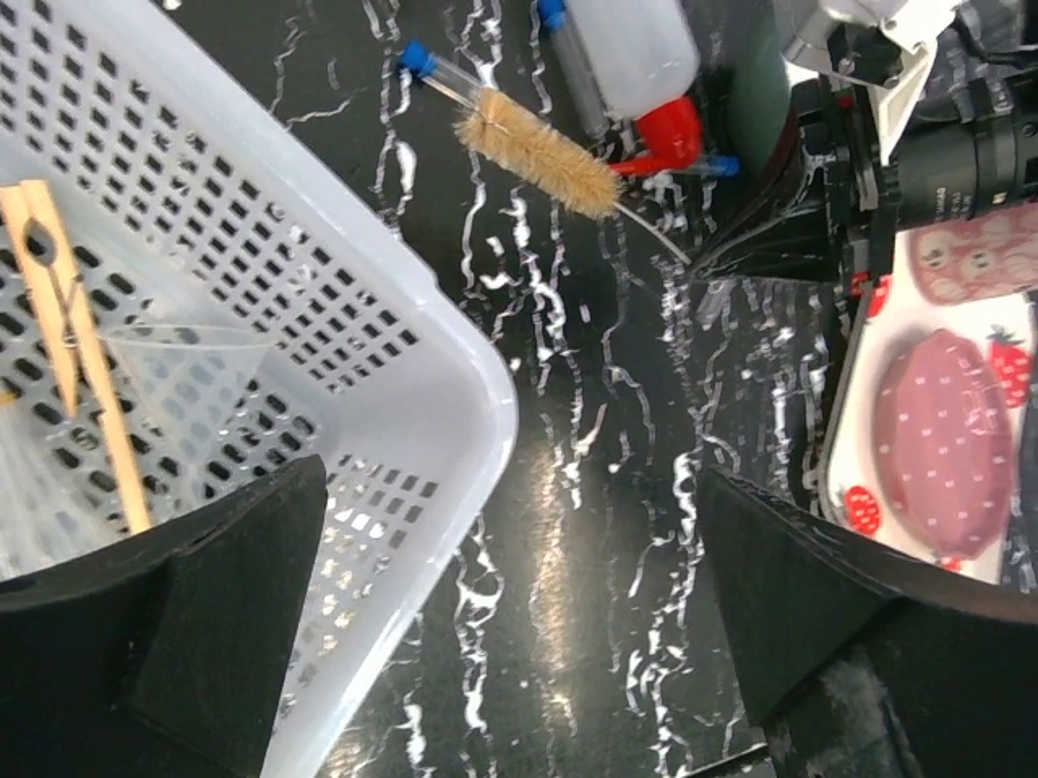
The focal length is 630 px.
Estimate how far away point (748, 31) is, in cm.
48.7
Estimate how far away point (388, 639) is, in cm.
20.5
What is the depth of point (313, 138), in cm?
31.2
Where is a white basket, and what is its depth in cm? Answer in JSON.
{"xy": [182, 187], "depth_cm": 22.2}
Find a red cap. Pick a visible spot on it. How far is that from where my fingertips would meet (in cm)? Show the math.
Where the fingertips would meet: pixel (513, 477), depth ≈ 14.9 cm
Red cap: pixel (672, 130), depth ≈ 38.2 cm
Forward = object depth − fingertip depth = 38.2 − 14.9 = 23.3 cm
Right of the fingertips ≈ 9.3 cm
Down from the fingertips ≈ -18.0 cm
Straight-line distance = √(forward² + right² + down²) = √(23.3² + 9.3² + (-18.0)²) = 30.9 cm
